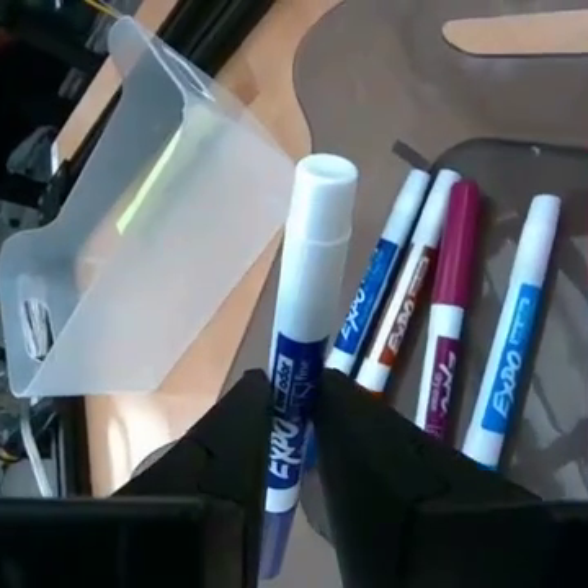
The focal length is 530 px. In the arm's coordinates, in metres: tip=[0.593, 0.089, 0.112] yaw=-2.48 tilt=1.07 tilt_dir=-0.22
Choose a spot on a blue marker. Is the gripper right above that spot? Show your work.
Blue marker: at (302, 311)
Going straight down, the gripper lands at: (497, 434)
Offset right in the picture ~ 0.020 m (as if seen from straight overhead; perspective puts the point's pixel left of the landing spot)
Offset up in the picture ~ 0.007 m
Picture right, in the arm's axes = (cos(yaw), sin(yaw)) = (cos(-2.48), sin(-2.48)) = (-0.789, -0.614)
Picture up, in the arm's axes = (-sin(yaw), cos(yaw)) = (0.614, -0.789)
Move = offset right * picture right + offset up * picture up = 0.020 * (-0.789, -0.614) + 0.007 * (0.614, -0.789) = (-0.011, -0.018) m
New position = tip + move = (0.593, 0.089) + (-0.011, -0.018) = (0.582, 0.071) m
Distance to move = sqrt((-0.011)**2 + (-0.018)**2) = 0.021 m
Lined up (within 0.02 m)? 0.021 >= 0.02, so no
